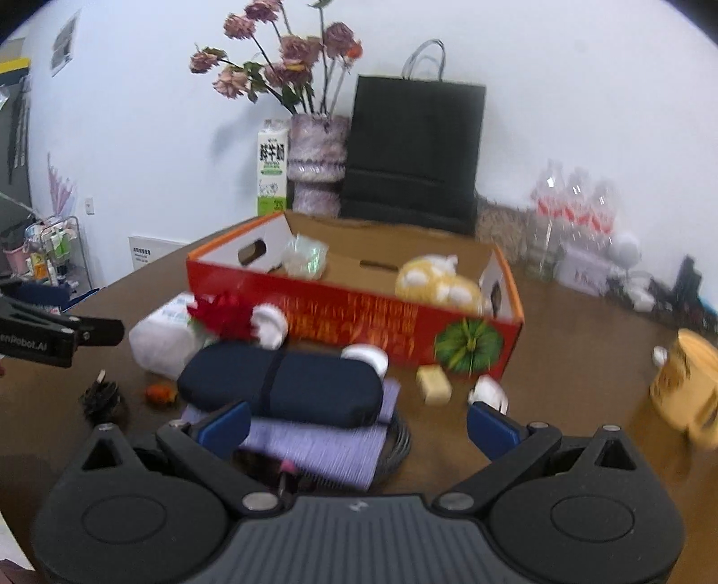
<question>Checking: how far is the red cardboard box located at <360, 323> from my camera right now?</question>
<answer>around 28.5 centimetres</answer>
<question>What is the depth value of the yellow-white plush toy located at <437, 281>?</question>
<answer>around 34.7 centimetres</answer>
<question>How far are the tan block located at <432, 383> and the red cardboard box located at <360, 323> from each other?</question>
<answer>around 7.9 centimetres</answer>
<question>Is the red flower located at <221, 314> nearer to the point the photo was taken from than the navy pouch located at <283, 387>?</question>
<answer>nope</answer>
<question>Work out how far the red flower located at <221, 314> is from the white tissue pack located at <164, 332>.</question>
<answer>around 6.1 centimetres</answer>
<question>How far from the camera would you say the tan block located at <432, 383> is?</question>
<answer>around 26.6 centimetres</answer>
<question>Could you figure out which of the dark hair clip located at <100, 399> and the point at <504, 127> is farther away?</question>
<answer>the point at <504, 127></answer>
